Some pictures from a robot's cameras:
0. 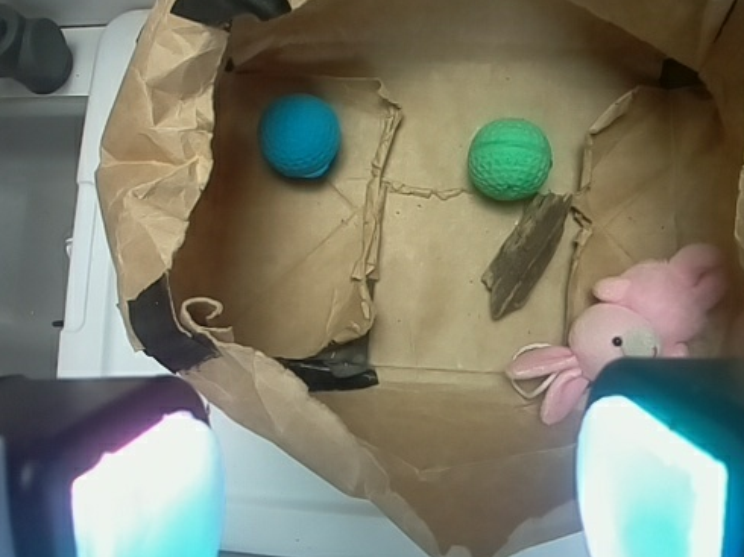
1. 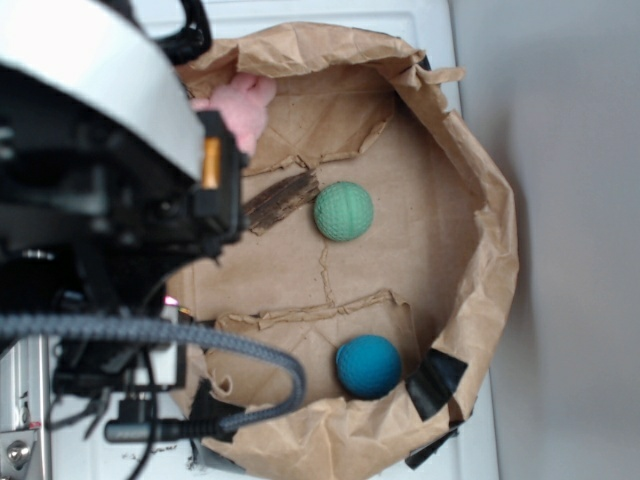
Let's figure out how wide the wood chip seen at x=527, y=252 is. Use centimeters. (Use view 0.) 2.4cm.
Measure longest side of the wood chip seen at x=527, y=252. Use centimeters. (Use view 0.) 6.9cm.
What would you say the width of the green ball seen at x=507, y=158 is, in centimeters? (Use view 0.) 3.9cm.
